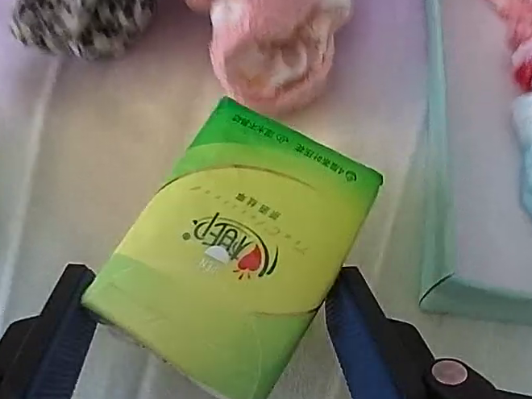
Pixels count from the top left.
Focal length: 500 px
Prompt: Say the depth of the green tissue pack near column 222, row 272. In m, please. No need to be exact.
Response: 0.10 m

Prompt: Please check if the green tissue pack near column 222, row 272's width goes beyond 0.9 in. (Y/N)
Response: Y

